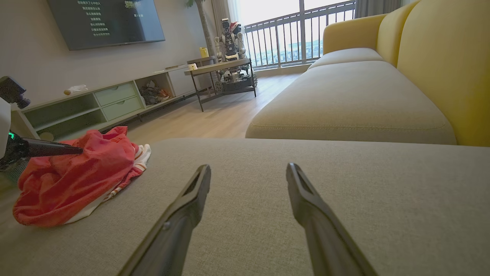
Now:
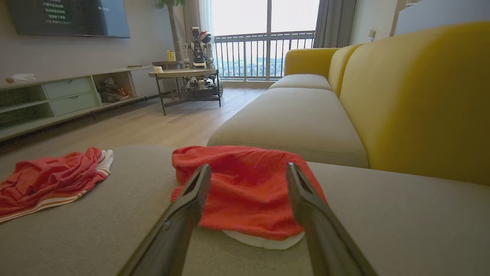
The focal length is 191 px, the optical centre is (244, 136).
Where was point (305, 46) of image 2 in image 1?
[345, 19]
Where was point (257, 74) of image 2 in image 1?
[292, 59]
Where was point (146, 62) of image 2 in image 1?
[181, 62]
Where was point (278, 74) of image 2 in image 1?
[315, 56]
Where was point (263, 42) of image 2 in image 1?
[296, 23]
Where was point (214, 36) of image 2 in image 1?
[244, 26]
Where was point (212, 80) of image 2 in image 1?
[245, 71]
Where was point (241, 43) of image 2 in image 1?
[272, 28]
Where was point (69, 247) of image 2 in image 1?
[98, 254]
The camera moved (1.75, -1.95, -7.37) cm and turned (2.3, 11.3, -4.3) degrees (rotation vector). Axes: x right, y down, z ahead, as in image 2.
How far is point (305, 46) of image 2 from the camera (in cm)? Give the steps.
Same point in image 1: (345, 19)
Lens distortion: small
Without the rotation = (345, 19) rotated by (-2.3, -11.3, 4.3) degrees = (306, 44)
Disparity in y = 44 − 46 = -2 px, too small to triangulate
Depth by eye ≈ 303.2 cm
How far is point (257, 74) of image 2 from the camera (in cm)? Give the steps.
Same point in image 1: (292, 59)
Lens distortion: small
Without the rotation = (292, 59) rotated by (-2.3, -11.3, 4.3) degrees = (258, 72)
Disparity in y = 72 − 74 = -2 px, too small to triangulate
Depth by eye ≈ 342.0 cm
